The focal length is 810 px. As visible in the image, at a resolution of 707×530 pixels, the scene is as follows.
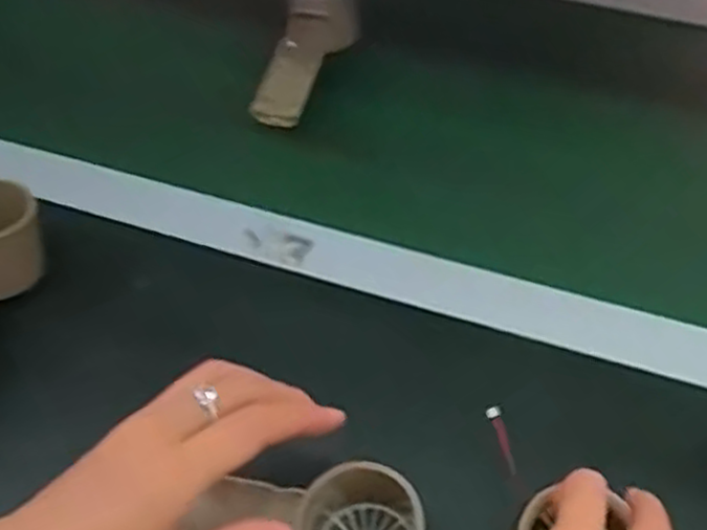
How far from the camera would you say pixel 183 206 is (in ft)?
1.83

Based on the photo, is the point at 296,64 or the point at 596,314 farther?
the point at 296,64

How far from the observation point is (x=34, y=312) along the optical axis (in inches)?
20.10

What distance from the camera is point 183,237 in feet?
1.80

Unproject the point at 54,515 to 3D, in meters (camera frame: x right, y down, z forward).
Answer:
(-0.113, 0.095, 0.321)

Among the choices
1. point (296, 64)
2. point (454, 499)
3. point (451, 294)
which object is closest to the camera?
point (454, 499)

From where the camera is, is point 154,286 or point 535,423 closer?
point 535,423

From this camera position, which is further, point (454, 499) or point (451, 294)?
point (451, 294)

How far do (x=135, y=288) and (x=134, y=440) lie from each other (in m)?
0.22

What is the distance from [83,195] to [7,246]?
110 mm

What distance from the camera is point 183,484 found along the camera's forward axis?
308mm

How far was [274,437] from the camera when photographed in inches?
12.71

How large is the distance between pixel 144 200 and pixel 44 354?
0.413 feet

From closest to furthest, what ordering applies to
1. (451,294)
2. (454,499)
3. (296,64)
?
(454,499) < (451,294) < (296,64)

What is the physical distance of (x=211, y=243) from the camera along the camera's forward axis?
0.55 metres

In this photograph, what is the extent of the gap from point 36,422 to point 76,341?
51 millimetres

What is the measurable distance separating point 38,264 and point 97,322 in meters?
0.05

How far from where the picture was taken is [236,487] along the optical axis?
0.40 meters

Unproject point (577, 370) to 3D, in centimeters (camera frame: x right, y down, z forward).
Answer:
(13.1, 6.2, 46.7)

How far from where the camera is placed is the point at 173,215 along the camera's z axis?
55.8cm

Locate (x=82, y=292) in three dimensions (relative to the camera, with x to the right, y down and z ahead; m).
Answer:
(-0.168, 0.017, 0.520)

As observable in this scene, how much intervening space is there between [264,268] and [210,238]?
0.05 m

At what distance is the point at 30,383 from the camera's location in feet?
1.64
